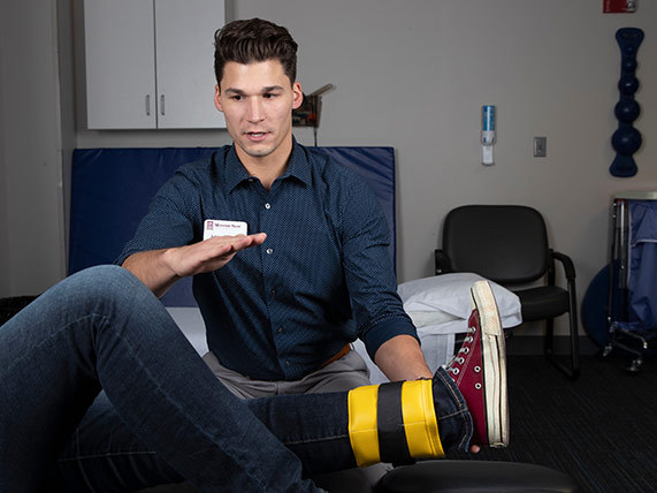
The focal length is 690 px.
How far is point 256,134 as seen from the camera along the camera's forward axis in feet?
5.53

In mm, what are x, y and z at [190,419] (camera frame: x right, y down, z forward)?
(-234, 293, 1153)

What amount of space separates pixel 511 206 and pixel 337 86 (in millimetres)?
1216

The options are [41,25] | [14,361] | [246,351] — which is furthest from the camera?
[41,25]

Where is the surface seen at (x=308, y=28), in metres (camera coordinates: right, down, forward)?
(-0.11, -1.27, 3.99)

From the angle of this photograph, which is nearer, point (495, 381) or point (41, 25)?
point (495, 381)

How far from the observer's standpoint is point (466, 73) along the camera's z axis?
4032 mm

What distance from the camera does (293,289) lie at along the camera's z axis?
173 centimetres

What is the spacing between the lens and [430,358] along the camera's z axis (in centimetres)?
315

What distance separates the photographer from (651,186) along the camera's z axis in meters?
4.09

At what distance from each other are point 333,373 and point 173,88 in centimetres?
247

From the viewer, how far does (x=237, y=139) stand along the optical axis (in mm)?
1726

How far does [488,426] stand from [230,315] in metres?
0.73

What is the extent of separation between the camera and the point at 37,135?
380cm

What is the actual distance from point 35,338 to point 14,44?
3.17m

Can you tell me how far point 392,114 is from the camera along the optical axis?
405cm

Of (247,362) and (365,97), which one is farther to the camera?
(365,97)

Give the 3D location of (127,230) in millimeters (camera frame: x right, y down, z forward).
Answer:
(-1145, -88, 3855)

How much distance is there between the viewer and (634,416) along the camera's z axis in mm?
3060

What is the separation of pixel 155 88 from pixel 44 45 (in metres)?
0.67

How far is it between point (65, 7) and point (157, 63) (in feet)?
2.15

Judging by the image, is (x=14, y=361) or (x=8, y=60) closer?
(x=14, y=361)

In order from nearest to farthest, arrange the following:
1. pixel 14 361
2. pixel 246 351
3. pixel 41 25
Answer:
pixel 14 361, pixel 246 351, pixel 41 25
